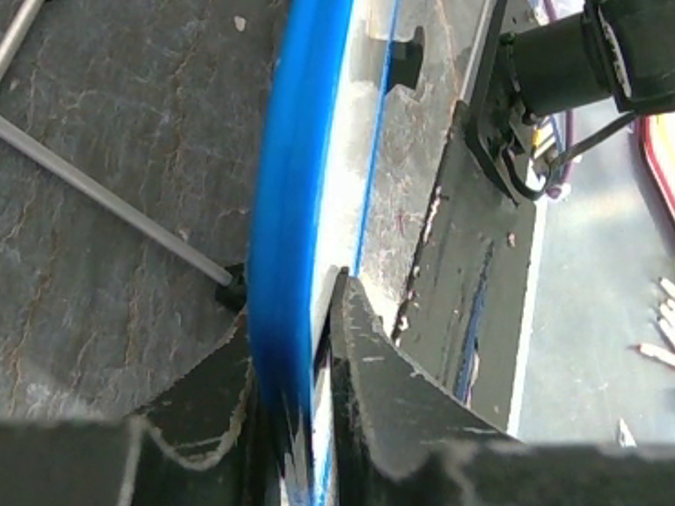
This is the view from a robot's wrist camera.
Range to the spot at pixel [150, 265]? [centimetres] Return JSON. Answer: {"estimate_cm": 23.0}
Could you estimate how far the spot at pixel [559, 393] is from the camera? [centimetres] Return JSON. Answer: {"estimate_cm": 49.6}
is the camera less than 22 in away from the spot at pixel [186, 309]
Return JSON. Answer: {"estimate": true}
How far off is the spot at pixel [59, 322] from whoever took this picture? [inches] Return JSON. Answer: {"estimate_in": 7.9}
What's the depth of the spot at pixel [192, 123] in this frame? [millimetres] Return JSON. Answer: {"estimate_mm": 255}
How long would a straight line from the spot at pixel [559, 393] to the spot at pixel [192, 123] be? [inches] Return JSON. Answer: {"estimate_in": 13.6}
